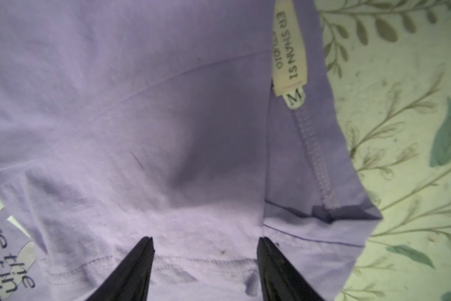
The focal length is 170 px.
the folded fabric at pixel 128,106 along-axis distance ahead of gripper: 3.2 cm
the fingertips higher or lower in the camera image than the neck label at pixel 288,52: Lower
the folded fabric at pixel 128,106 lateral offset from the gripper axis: Left by 4.1 cm
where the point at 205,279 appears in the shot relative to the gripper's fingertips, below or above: Below
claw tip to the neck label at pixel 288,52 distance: 10.1 cm
